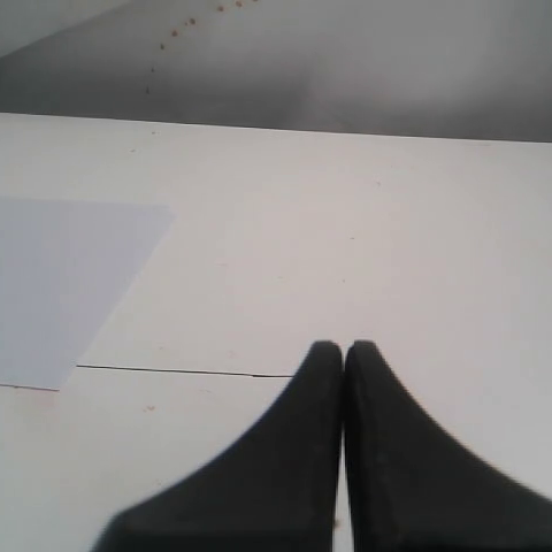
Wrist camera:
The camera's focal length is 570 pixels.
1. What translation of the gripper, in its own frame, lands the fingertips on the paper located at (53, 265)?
Left by 21.2 cm, then down by 8.7 cm, then forward by 30.6 cm.
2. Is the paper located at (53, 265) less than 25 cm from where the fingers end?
No.
